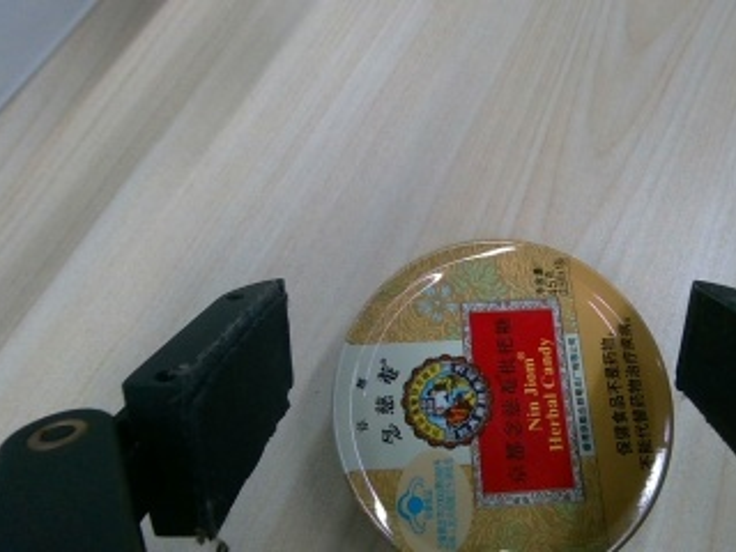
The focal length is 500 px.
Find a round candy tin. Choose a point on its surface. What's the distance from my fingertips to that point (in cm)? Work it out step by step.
Where the fingertips would meet: at (484, 309), depth ≈ 11.4 cm
Round candy tin: at (504, 396), depth ≈ 10.2 cm
Ahead = object depth − fingertip depth = 10.2 − 11.4 = -1.2 cm
Right of the fingertips ≈ 0.3 cm
Down from the fingertips ≈ 1.7 cm
Total distance = √(ahead² + right² + down²) = √((-1.2)² + 0.3² + 1.7²) = 2.1 cm
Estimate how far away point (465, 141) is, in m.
0.148
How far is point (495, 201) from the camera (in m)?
0.143
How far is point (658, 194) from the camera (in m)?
0.145
